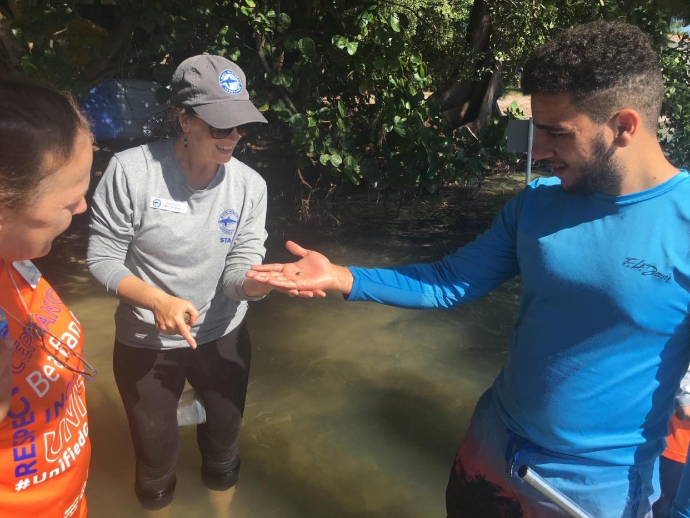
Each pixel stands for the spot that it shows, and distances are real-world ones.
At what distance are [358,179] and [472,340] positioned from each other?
6.80 ft

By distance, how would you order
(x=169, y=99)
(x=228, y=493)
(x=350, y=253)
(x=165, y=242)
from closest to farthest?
(x=165, y=242) → (x=228, y=493) → (x=169, y=99) → (x=350, y=253)

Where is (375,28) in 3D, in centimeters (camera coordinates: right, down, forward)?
(29, -218, 534)

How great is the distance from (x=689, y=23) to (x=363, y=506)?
398cm

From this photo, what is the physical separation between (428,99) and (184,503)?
5.17m

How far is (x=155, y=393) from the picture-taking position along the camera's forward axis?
2.36 metres

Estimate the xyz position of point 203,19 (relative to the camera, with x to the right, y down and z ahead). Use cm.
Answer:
(-132, -223, 526)

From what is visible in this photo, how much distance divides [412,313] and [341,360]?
113 centimetres

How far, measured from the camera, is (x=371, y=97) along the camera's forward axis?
265 inches

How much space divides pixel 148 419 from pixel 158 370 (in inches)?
8.6

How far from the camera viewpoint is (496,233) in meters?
1.95

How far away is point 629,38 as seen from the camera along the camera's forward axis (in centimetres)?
158

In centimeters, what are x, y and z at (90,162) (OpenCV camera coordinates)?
(-67, -26, 149)

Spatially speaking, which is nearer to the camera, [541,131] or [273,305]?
[541,131]

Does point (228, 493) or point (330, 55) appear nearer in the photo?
point (228, 493)

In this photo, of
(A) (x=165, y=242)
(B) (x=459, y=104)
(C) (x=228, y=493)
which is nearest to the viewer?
(A) (x=165, y=242)

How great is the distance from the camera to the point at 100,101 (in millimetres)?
7102

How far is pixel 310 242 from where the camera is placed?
24.6 ft

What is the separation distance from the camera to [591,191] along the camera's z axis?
1.63m

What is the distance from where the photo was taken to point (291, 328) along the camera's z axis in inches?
206

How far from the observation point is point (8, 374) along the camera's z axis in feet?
3.83

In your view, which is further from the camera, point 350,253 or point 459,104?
point 459,104

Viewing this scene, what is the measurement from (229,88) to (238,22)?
12.3 feet
